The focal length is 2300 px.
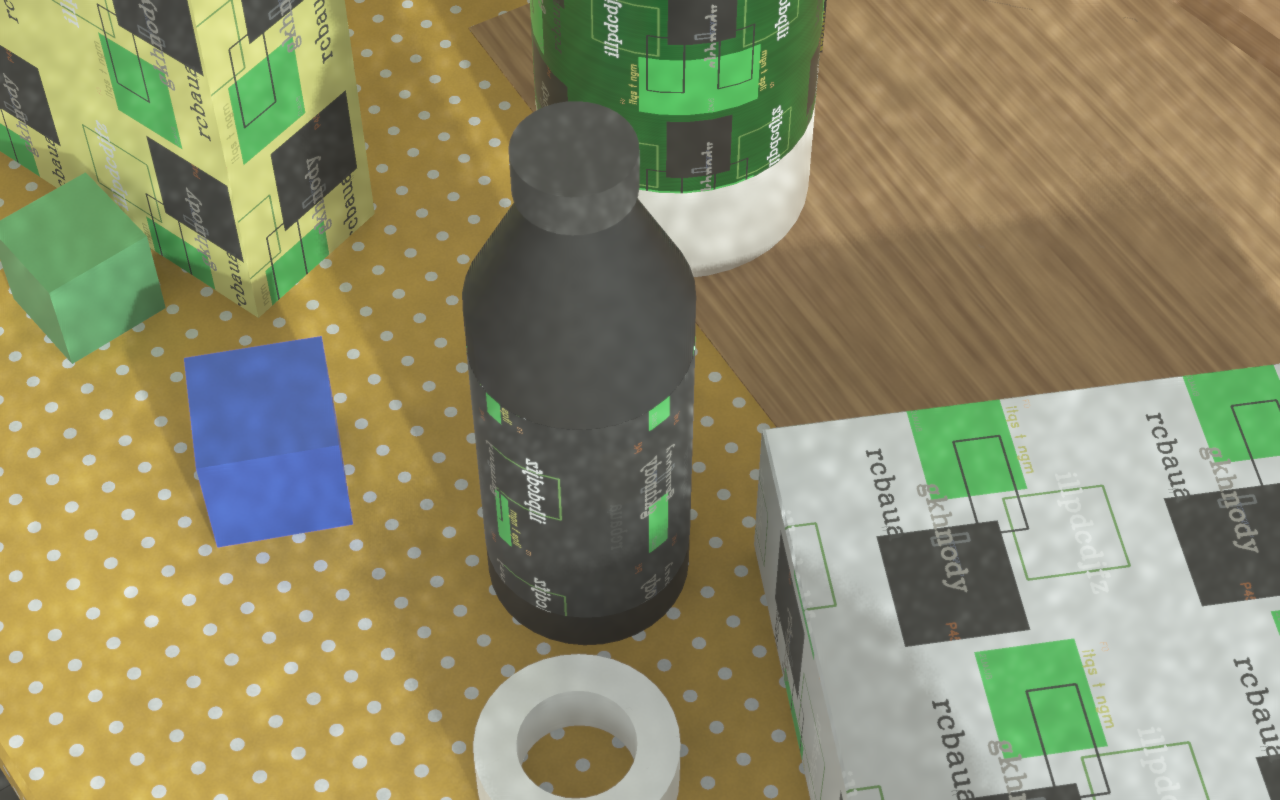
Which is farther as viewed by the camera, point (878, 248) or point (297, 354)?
point (878, 248)

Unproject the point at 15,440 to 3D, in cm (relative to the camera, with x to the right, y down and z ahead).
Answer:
(-18.7, 1.2, 69.0)

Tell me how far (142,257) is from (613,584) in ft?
0.614

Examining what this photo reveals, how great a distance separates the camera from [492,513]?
0.619 metres

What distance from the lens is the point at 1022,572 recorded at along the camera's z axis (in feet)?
1.940

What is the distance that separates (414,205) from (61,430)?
0.136 meters

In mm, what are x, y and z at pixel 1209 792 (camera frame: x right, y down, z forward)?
(137, 95, 554)

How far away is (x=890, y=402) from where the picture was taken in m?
0.697

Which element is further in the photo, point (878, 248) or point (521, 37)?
point (521, 37)

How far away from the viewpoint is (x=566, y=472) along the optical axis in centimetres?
58.0

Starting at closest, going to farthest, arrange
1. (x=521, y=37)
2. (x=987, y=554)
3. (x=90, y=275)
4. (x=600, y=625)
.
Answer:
(x=987, y=554)
(x=600, y=625)
(x=90, y=275)
(x=521, y=37)

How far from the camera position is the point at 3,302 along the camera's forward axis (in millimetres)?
722

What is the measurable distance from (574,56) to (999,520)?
18.4 cm

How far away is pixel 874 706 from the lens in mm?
568

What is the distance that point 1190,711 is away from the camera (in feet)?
1.860

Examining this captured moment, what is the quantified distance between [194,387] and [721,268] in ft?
0.570

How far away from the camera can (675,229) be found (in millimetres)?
708
